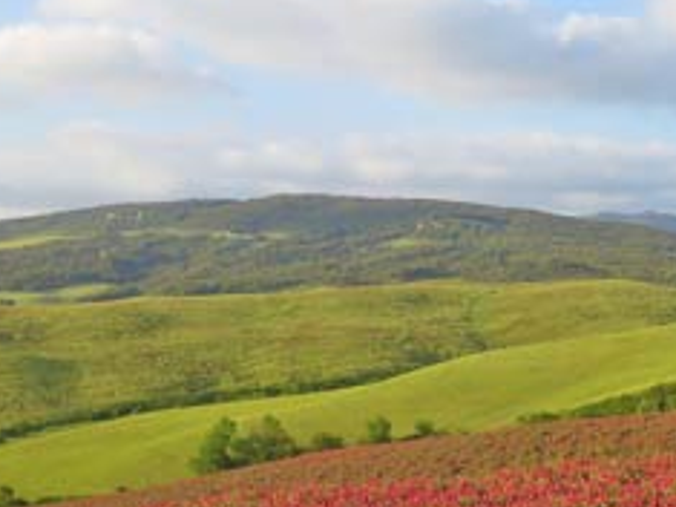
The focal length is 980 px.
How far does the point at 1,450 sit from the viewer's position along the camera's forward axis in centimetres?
7475

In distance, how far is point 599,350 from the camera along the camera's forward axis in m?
70.0

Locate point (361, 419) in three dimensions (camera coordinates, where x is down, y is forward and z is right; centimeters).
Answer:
(1046, 6203, 164)

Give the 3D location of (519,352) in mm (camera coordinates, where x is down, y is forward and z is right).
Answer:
(7658, 73603, 13930)

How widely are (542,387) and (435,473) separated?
3868cm

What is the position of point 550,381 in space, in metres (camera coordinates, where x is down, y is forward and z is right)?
(8.56, 63.52, 14.16)

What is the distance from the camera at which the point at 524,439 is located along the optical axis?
29.6 meters

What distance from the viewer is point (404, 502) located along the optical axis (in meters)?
19.5

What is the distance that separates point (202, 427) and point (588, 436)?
39714mm

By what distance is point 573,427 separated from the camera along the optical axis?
101 ft

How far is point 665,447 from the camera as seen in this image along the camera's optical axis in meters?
24.8

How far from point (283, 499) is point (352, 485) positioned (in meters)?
2.29

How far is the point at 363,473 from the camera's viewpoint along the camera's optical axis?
28.2 m

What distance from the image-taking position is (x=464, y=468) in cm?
2627

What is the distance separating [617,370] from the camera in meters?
64.2
